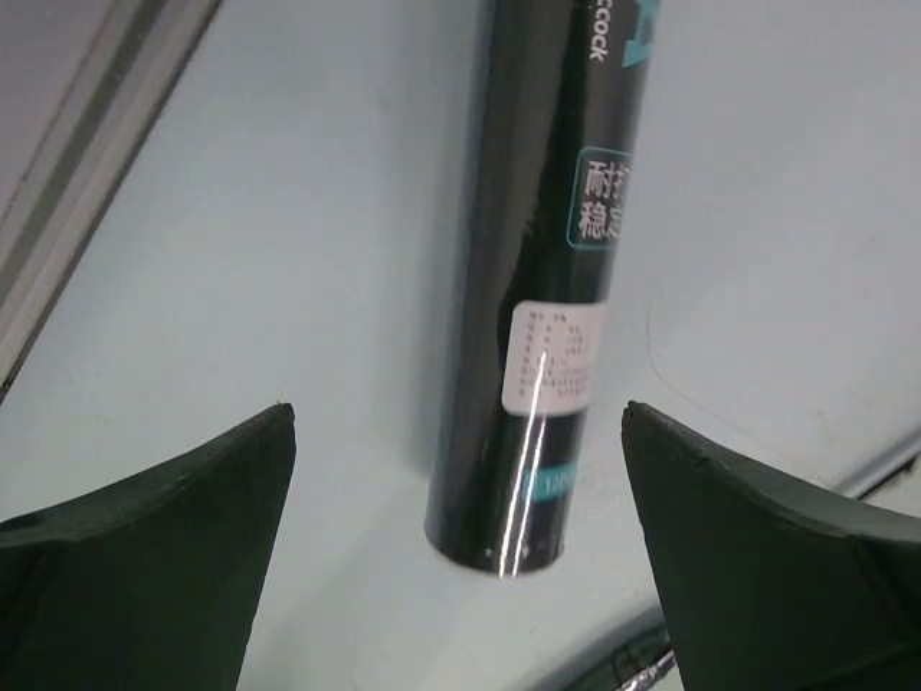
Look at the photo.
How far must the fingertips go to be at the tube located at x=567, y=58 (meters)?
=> Around 0.120 m, I'd say.
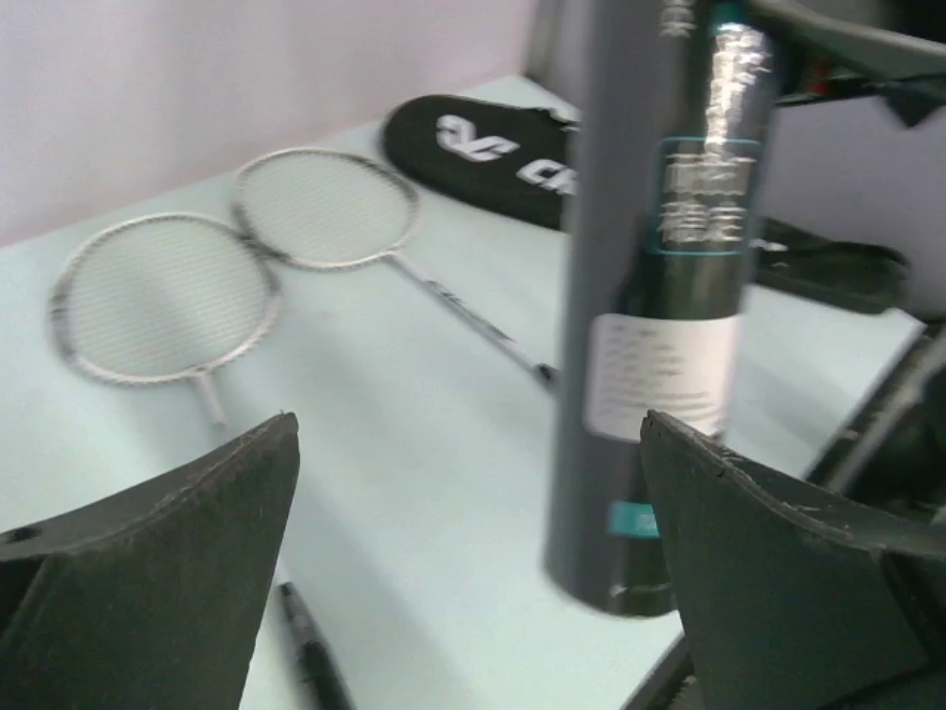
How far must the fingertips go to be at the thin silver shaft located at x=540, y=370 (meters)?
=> Around 0.421 m, I'd say.
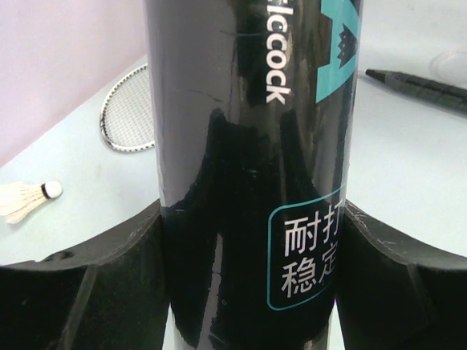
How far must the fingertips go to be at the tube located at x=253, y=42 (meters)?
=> Around 0.090 m, I'd say.
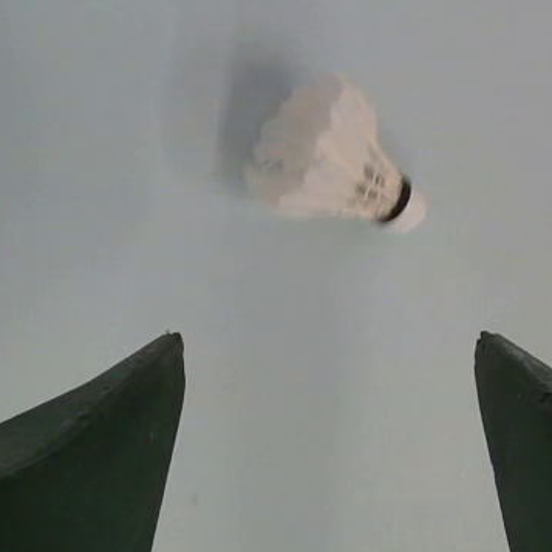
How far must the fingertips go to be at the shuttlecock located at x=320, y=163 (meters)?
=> Around 0.112 m, I'd say.
